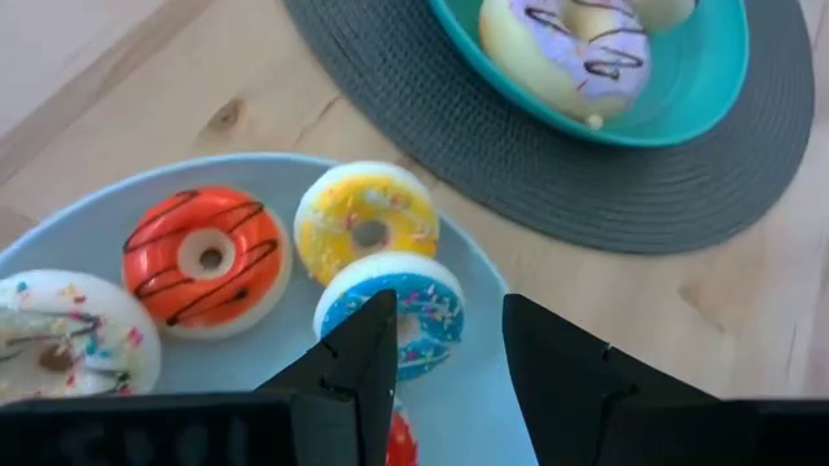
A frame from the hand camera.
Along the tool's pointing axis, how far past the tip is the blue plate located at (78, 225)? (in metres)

Close to 0.024m.

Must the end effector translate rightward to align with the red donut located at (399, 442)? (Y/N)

N

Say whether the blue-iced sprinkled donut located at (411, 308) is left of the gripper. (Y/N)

Y

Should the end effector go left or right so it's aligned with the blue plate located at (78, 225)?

Left!

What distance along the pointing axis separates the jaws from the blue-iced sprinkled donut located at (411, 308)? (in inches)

About 0.6in, forward only.

